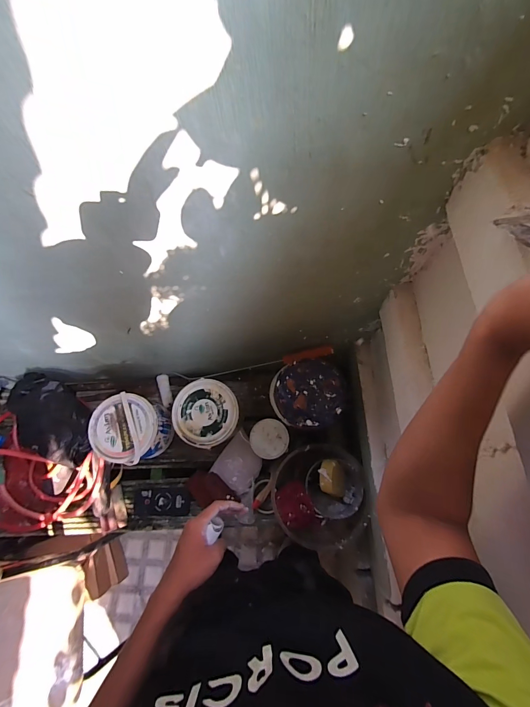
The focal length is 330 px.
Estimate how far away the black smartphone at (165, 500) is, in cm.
99.7
